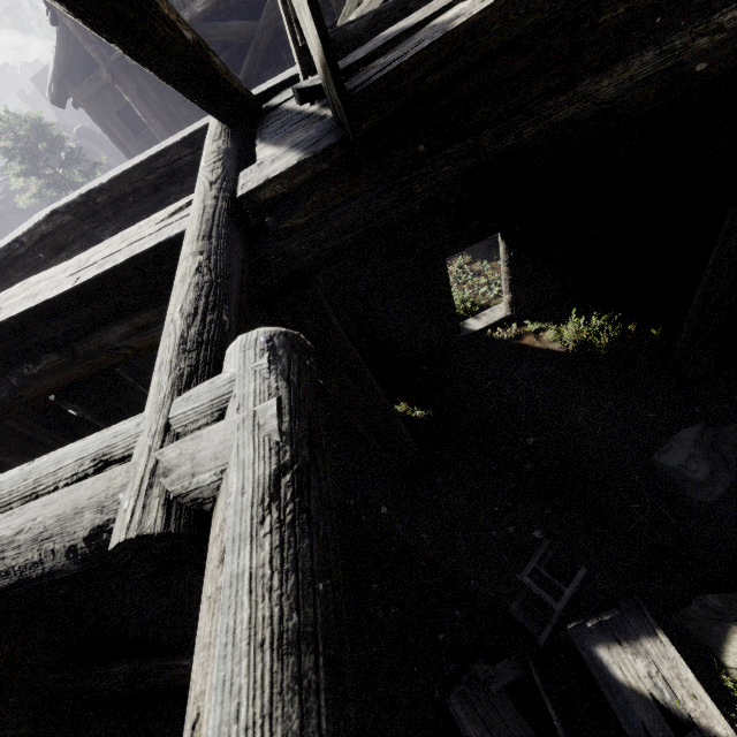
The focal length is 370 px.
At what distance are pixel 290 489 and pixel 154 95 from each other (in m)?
18.0

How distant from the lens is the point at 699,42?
233 centimetres

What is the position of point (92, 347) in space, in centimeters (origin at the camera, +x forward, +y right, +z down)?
(319, -238, -18)

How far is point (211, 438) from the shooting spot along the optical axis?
1266 mm

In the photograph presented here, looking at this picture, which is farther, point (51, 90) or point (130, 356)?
point (51, 90)

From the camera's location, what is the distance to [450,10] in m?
2.26

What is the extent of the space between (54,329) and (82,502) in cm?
245

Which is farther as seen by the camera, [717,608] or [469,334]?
[469,334]

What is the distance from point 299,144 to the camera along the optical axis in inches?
102

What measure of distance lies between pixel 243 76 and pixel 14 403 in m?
11.8

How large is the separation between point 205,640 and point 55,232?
583 cm

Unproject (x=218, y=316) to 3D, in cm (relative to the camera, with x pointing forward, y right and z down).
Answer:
(190, -78, -27)

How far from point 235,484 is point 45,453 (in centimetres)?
595

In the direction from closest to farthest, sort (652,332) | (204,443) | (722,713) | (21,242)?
1. (204,443)
2. (722,713)
3. (21,242)
4. (652,332)

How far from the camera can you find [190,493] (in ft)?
3.98

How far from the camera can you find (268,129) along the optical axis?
11.6ft

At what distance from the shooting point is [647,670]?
13.5ft

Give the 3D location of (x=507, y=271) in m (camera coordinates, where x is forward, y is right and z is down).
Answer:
(7.08, 2.67, -1.87)

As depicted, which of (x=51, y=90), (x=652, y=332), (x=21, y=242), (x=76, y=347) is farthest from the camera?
(x=51, y=90)

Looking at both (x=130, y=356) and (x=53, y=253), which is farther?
(x=53, y=253)

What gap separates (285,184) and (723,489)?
6.56 meters

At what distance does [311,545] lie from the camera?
1000mm

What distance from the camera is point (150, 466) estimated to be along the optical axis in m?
1.29
